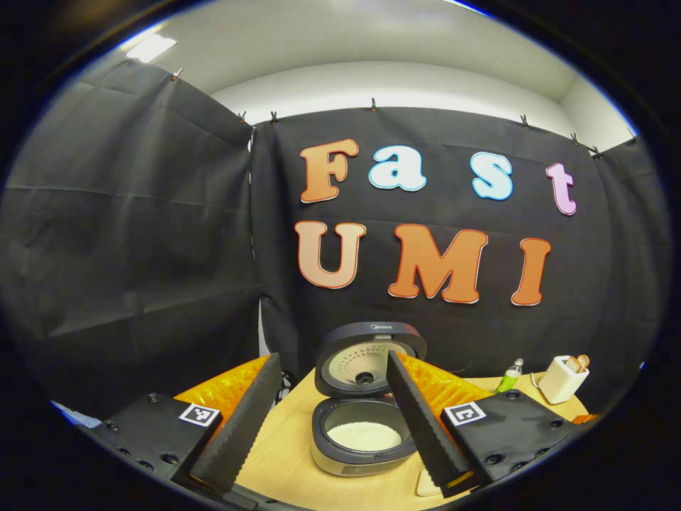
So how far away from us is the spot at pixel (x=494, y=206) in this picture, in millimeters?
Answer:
Estimated at 722 mm.
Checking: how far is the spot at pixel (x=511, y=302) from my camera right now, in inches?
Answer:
I'd say 27.4 in.
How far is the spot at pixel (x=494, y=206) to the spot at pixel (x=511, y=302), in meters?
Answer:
0.436 m
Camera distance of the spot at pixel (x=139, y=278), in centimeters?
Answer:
Close to 48.5 cm.
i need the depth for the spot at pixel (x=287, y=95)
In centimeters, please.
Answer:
Somewhere near 100.6 cm.
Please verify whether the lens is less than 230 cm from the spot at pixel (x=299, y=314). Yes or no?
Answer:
Yes
